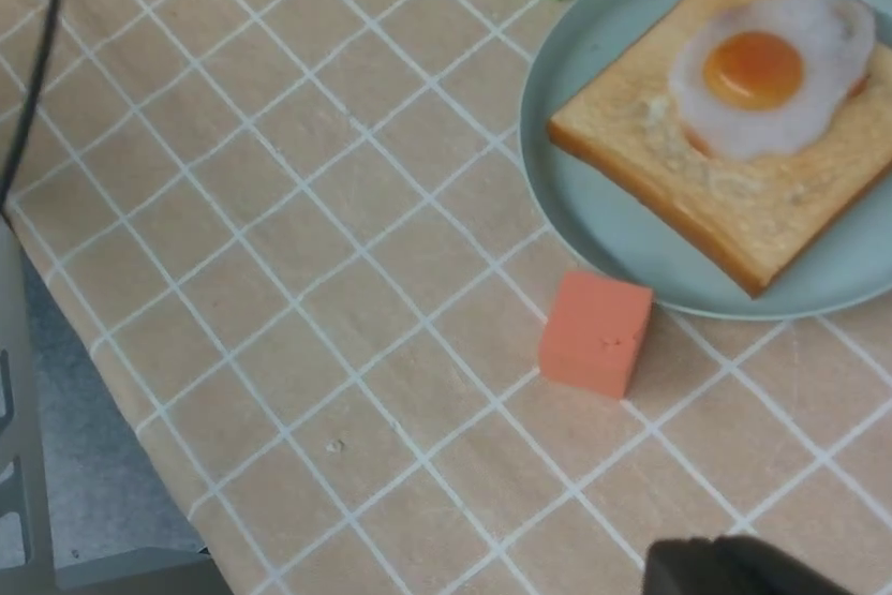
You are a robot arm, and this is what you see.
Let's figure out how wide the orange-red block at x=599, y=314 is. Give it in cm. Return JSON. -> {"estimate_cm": 3.6}
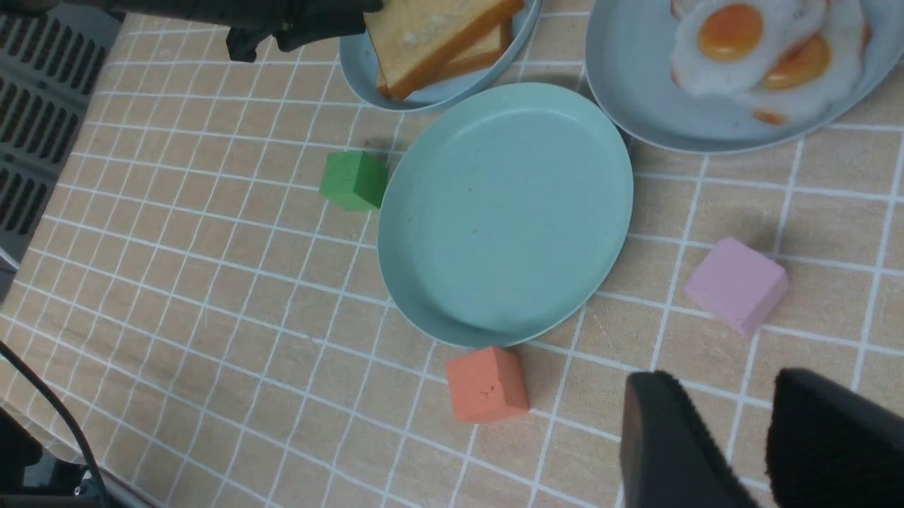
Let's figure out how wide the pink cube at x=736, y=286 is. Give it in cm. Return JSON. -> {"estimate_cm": 4.2}
